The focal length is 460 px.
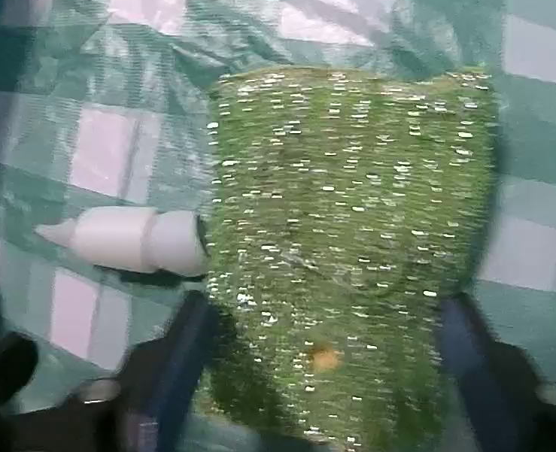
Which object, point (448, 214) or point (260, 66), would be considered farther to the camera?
point (260, 66)

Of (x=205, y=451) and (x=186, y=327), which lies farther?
(x=205, y=451)

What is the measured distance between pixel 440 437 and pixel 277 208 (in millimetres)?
82

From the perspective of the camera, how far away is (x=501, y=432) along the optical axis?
68 mm

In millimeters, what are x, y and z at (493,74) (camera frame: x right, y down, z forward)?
(61, -42, 116)

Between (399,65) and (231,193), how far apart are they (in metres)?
0.06

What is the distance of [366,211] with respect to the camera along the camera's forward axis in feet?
0.37

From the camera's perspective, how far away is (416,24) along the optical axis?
122mm

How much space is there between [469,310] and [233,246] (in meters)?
0.06

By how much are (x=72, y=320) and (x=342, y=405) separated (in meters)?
0.10

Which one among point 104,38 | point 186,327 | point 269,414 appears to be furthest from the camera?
point 104,38

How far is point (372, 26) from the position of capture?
12.5cm

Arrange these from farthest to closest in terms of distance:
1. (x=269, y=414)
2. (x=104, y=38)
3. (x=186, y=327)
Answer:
(x=104, y=38)
(x=269, y=414)
(x=186, y=327)

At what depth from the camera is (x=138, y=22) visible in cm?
14.7

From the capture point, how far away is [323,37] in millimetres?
129

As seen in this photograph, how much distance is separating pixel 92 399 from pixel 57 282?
9.4 cm

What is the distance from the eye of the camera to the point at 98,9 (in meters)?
0.15

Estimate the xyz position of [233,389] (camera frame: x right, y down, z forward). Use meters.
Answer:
(-0.013, 0.047, 0.128)

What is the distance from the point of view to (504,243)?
0.12 m

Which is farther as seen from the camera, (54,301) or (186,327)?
(54,301)

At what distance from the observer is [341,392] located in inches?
4.61

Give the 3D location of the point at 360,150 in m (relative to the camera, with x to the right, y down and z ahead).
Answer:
(0.021, -0.019, 0.115)

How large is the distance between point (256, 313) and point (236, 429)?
4.4 cm
